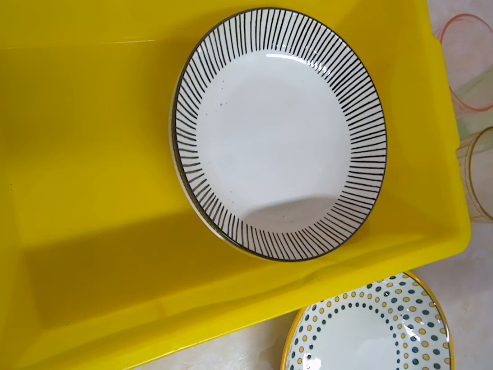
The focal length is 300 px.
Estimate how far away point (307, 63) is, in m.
0.287
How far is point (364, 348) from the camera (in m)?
0.335
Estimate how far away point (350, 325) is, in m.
0.331
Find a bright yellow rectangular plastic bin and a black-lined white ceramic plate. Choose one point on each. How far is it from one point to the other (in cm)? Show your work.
Bright yellow rectangular plastic bin: pixel (84, 274), depth ≈ 25.3 cm
Black-lined white ceramic plate: pixel (279, 128), depth ≈ 29.1 cm
Gap across the image ≈ 21.2 cm
Depth gap = 29.1 − 25.3 = 3.8 cm
Straight-line distance = √(gap across the image² + depth gap²) = √(21.2² + 3.8²) = 21.5 cm
